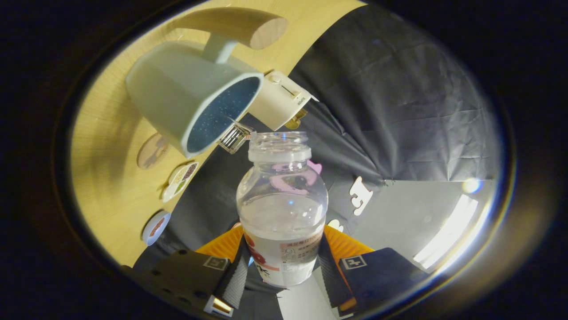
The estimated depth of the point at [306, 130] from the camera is 905 mm.
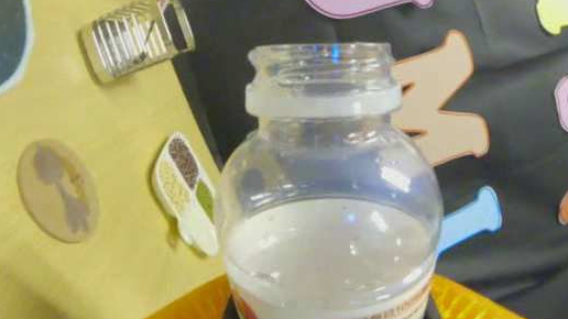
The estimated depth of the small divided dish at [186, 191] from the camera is 414 mm.
